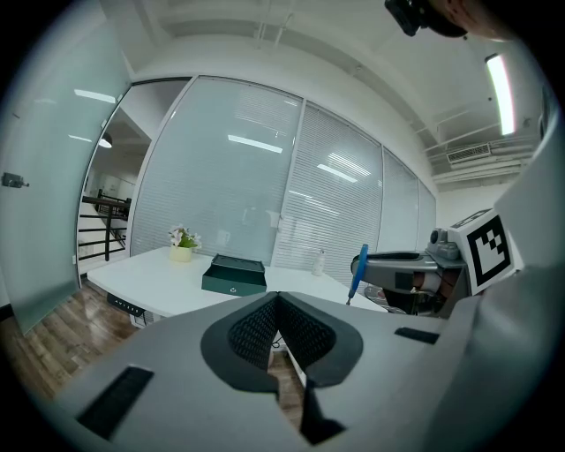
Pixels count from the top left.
Operator: camera to the spot at pixel 215,175 distance pls
Answer in millimetres. Just the number.
Robot: 871
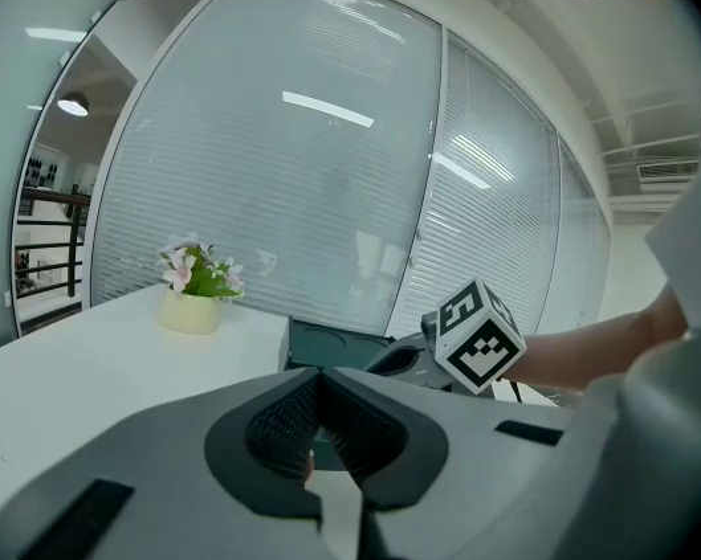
Operator: camera to the spot at pixel 182,367 distance pls
Answer in millimetres. Just the number.
Robot: 236
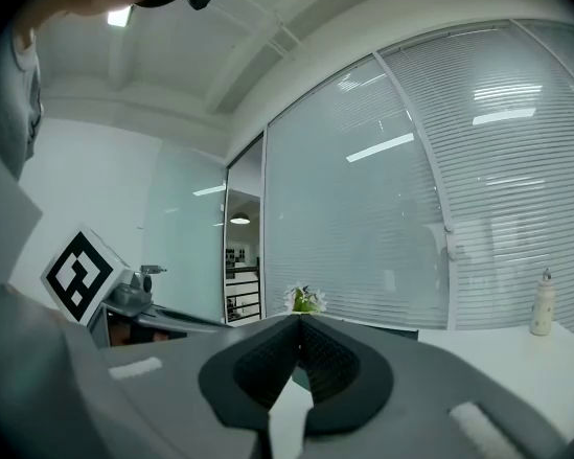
Operator: camera to the spot at pixel 322,152 distance pls
Answer in millimetres. Just the number.
Robot: 917
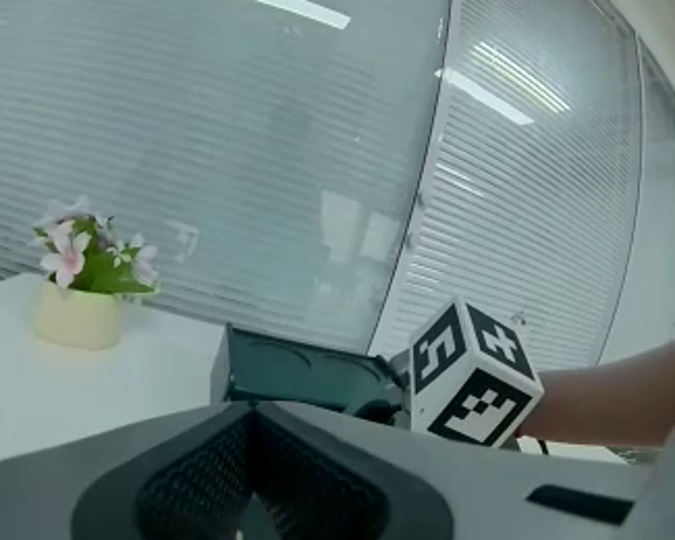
Operator: camera to the spot at pixel 399,412 distance pls
Answer in millimetres. Just the number.
Robot: 262
